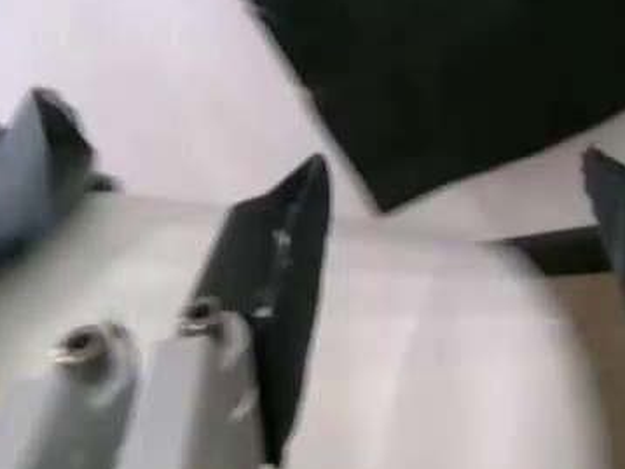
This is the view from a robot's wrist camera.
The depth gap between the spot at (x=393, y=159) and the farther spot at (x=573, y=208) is 3 inches.
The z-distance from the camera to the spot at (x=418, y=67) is 16 inches.
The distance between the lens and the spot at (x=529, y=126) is 17 inches.
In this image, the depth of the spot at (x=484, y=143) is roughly 17 inches.
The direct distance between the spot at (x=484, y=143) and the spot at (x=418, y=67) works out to 3 inches.
